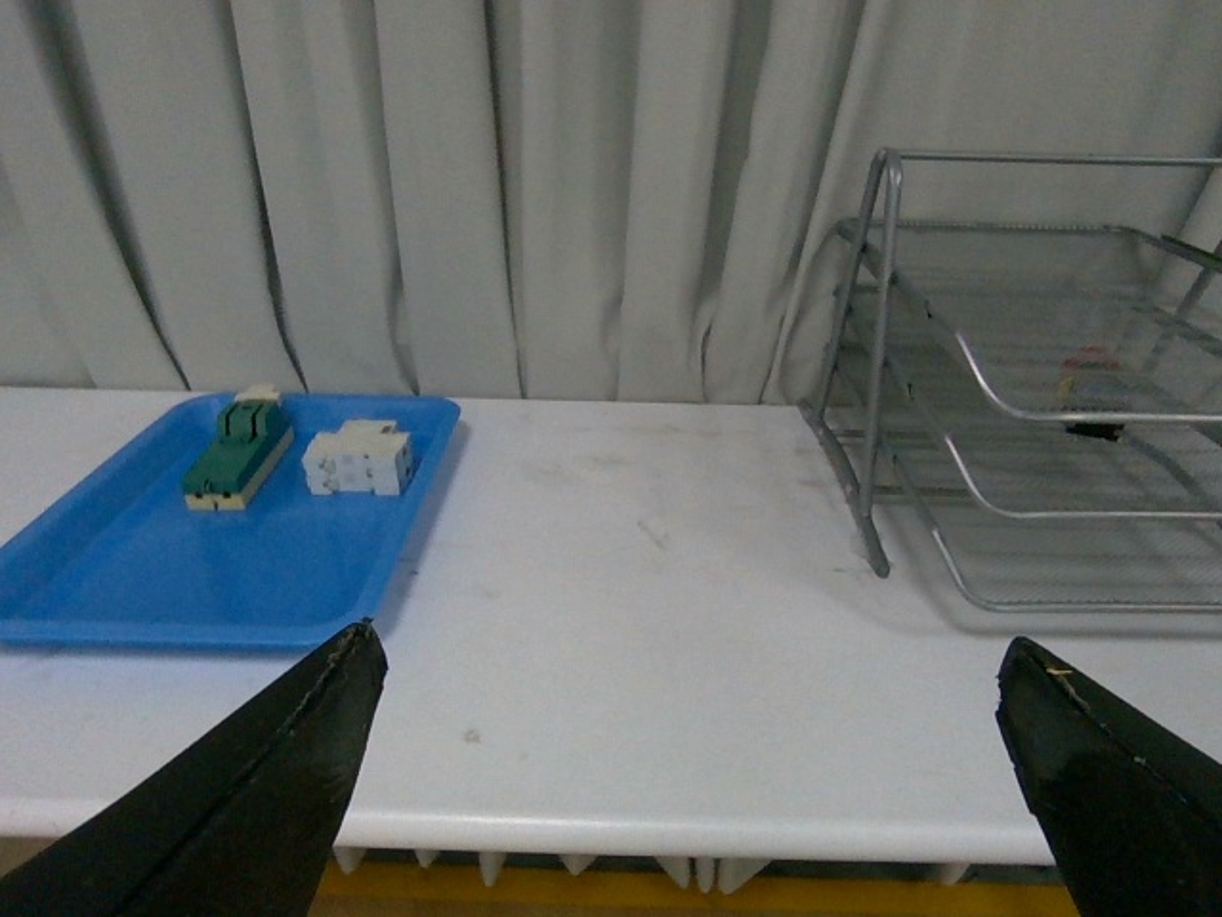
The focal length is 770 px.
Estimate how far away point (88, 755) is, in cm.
39.9
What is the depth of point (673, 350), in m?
0.72
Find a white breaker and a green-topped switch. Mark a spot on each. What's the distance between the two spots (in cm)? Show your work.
White breaker: at (358, 459), depth: about 60.0 cm
Green-topped switch: at (237, 455), depth: about 60.9 cm
Difference across the image: about 10.0 cm
Depth difference = 60.9 - 60.0 = 0.9 cm
Distance = sqrt(difference across the image^2 + depth difference^2) = sqrt(10.0^2 + 0.9^2) = 10.0 cm
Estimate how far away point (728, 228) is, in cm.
66.8
